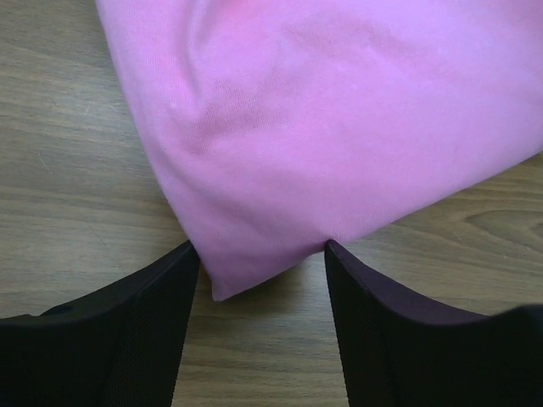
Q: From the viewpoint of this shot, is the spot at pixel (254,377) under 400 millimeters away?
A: Yes
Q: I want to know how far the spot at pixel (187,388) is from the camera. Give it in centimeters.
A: 16.1 centimeters
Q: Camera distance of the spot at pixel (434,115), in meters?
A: 0.153 meters
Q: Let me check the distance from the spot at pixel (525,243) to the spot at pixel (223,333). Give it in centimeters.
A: 17.8 centimeters
